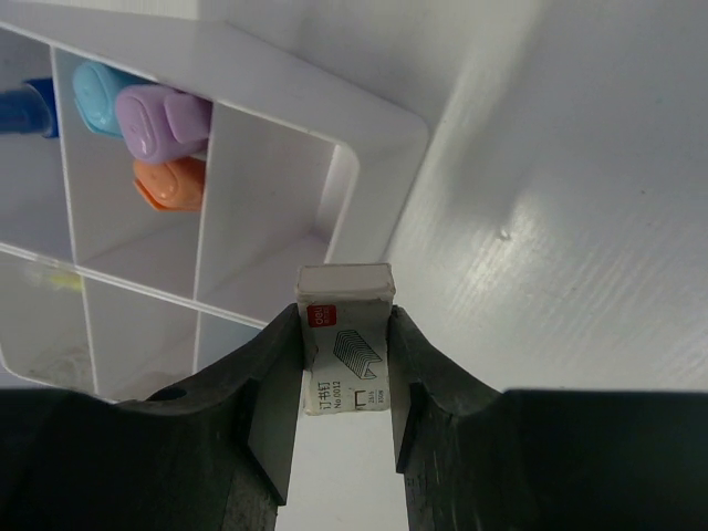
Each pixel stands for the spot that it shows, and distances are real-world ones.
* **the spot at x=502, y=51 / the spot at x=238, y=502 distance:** 18.1 cm.
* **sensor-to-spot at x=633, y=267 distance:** 18.1 cm.
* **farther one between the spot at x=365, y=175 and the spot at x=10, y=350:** The spot at x=10, y=350.
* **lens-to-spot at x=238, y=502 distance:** 7.6 cm.
